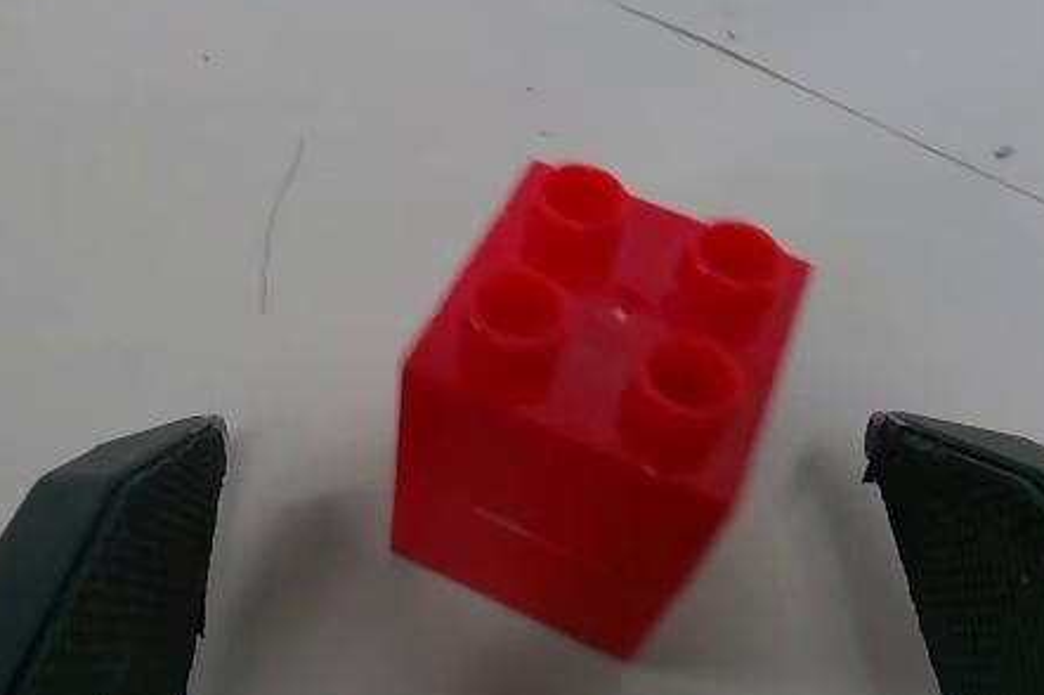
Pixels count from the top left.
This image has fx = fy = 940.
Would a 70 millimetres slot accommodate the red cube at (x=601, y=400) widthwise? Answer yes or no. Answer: yes
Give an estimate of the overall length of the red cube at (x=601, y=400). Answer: 45 millimetres
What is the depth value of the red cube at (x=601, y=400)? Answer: 79 millimetres
